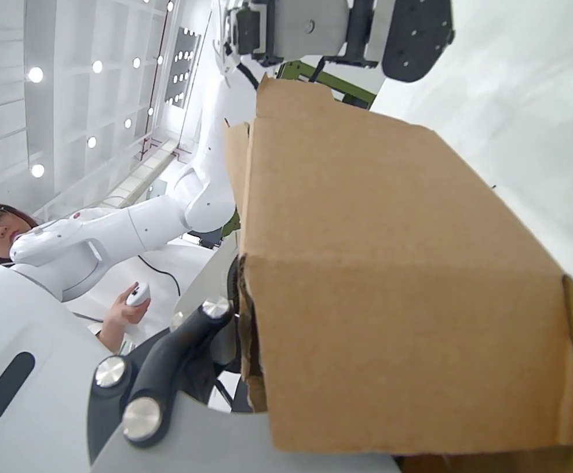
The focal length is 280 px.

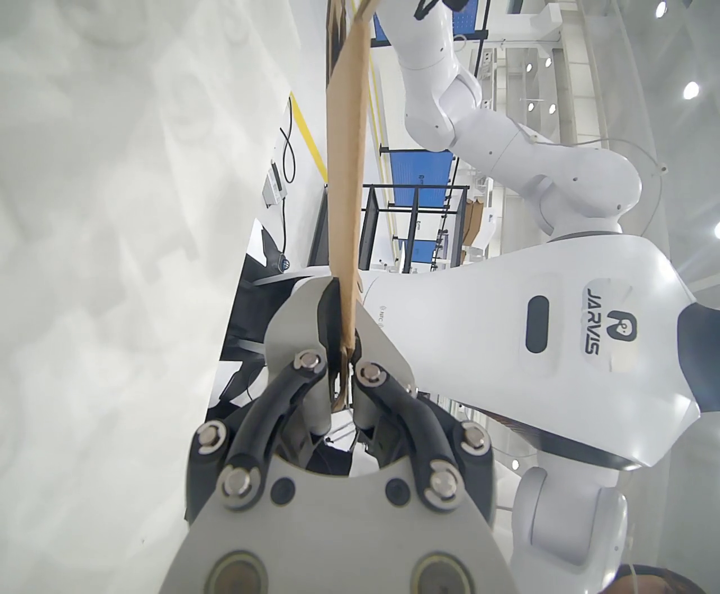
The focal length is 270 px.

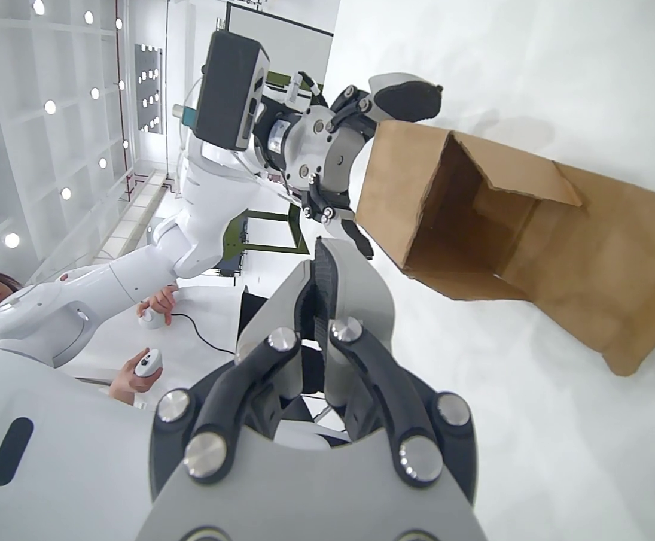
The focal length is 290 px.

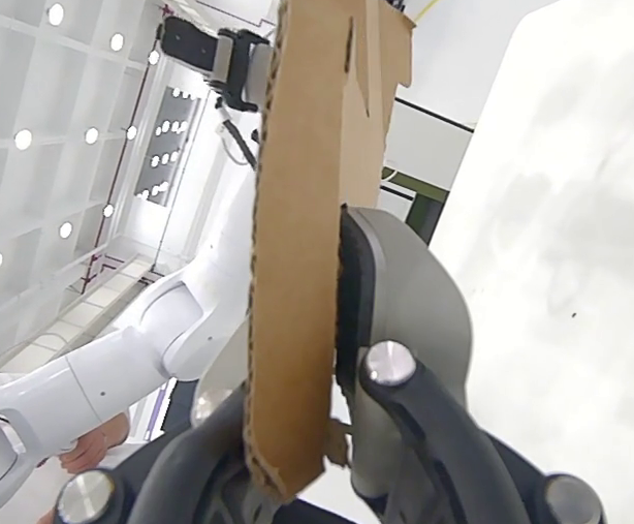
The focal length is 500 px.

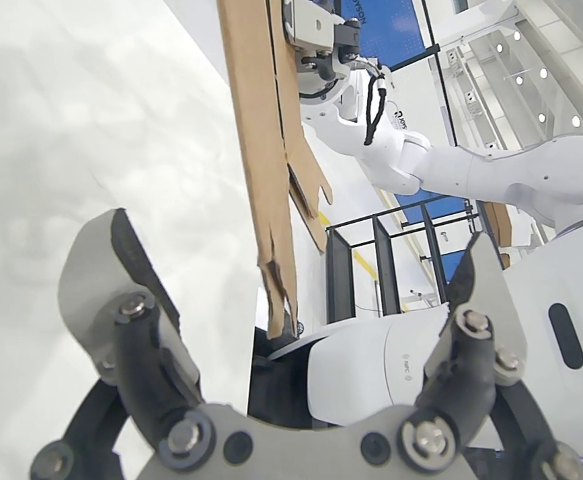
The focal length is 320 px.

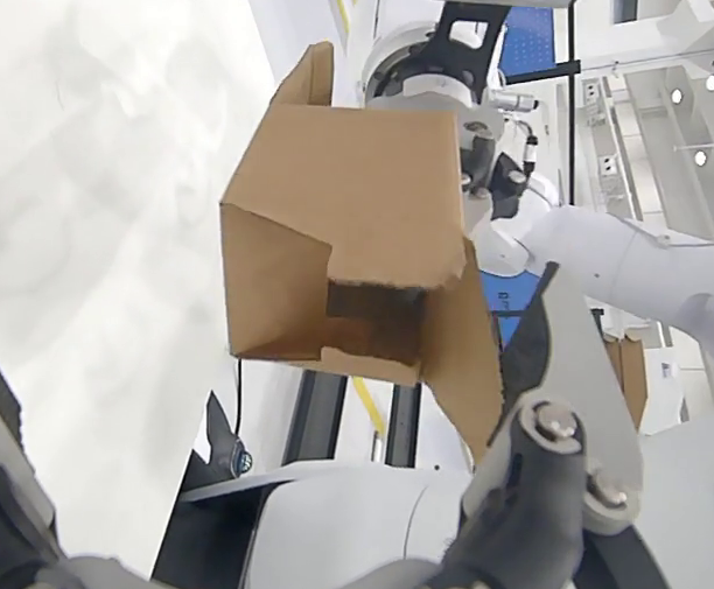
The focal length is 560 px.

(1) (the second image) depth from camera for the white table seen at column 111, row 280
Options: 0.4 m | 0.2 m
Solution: 0.2 m
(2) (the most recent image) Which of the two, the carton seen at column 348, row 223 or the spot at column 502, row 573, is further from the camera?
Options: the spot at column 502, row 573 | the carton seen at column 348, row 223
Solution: the carton seen at column 348, row 223
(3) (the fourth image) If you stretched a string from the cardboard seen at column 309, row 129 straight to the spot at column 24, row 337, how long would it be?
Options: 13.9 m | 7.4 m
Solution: 7.4 m
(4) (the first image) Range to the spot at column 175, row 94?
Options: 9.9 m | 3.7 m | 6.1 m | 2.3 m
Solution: 6.1 m
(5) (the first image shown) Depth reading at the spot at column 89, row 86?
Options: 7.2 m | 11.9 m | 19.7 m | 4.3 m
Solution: 4.3 m
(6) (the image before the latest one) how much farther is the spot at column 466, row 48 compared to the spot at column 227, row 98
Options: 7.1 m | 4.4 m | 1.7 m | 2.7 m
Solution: 4.4 m
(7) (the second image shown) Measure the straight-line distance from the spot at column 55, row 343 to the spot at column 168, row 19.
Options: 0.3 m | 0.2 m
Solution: 0.3 m
